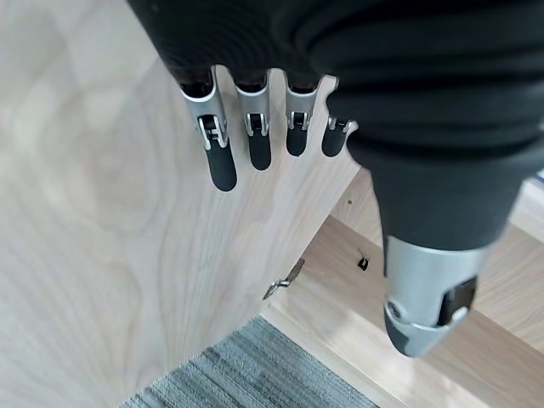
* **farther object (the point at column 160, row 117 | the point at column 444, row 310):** point at column 160, row 117
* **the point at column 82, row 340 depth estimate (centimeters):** 19.3
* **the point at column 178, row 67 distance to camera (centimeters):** 7.5
